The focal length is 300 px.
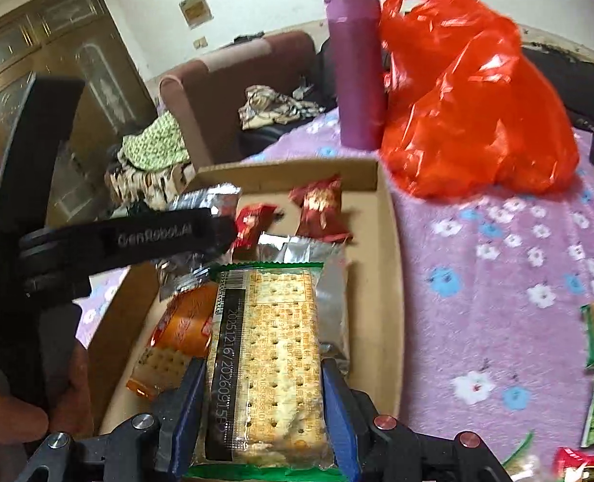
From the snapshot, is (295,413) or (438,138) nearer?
(295,413)

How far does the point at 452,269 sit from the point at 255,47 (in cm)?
150.9

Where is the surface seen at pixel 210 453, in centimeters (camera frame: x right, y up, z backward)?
(-2.7, -7.0, -7.6)

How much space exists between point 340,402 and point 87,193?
324.6 centimetres

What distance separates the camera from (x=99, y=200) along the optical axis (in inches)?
101.14

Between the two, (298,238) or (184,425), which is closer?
(184,425)

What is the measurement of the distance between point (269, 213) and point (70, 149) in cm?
304.8

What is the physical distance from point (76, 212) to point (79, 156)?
58.4 centimetres

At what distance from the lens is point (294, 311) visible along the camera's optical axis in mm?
124

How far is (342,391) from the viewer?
87 mm

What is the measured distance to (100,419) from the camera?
0.155 m

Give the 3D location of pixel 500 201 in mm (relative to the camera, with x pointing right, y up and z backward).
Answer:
(207, 48, -249)

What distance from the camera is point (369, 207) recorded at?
0.921 feet

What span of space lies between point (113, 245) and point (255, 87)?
1.446 meters

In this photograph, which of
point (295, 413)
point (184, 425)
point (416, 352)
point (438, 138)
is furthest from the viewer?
point (438, 138)

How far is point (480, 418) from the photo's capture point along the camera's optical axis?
0.123m

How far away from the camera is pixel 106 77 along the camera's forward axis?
7.426 feet

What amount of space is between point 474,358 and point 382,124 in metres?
0.298

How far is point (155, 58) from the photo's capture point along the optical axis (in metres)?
2.357

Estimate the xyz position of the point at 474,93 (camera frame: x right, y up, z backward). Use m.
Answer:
(0.167, 0.143, -0.215)

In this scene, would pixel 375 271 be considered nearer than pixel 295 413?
No

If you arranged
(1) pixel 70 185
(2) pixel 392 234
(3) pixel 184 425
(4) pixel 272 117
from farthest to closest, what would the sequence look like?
(1) pixel 70 185
(4) pixel 272 117
(2) pixel 392 234
(3) pixel 184 425

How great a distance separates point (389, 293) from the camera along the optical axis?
18.1 centimetres
